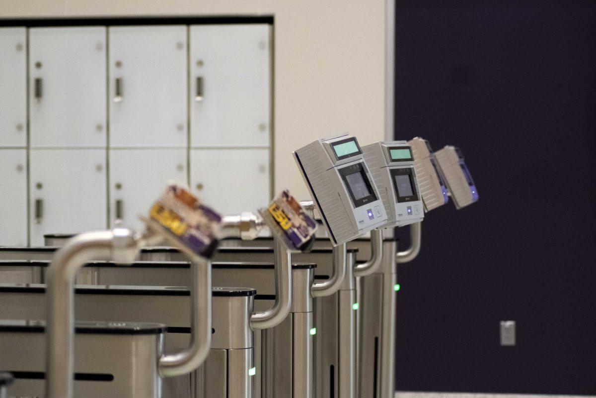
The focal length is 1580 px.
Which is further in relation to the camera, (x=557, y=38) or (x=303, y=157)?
(x=557, y=38)

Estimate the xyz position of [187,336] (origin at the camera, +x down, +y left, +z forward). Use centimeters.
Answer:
(35, 28, 405)

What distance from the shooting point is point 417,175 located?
22.5 ft

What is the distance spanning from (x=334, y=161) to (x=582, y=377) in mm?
6043

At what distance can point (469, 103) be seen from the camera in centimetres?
1017

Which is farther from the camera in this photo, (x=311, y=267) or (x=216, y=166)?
(x=216, y=166)

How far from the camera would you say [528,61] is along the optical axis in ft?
33.2

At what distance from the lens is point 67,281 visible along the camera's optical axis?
2.34 meters

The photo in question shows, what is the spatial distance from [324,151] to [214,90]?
5.43 meters

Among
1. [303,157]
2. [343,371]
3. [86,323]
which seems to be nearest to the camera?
[86,323]

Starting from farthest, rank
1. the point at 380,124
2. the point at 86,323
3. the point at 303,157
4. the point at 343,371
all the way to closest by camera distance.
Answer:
the point at 380,124
the point at 343,371
the point at 303,157
the point at 86,323

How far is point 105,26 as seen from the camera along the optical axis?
10.1 metres

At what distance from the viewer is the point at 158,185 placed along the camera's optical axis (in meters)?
10.1

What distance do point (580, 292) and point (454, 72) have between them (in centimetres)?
162

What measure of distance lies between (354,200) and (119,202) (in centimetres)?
577

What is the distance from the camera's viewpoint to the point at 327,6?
9.87m

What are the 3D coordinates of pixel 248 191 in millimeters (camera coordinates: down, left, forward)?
(-48, 310, 9898)

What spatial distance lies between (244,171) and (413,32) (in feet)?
4.74

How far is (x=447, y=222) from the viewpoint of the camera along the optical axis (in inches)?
400

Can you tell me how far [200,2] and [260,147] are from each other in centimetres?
98

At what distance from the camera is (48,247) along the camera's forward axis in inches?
250

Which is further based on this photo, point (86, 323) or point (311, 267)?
point (311, 267)

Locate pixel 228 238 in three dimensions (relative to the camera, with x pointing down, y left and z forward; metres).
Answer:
(0.20, 0.36, 8.11)
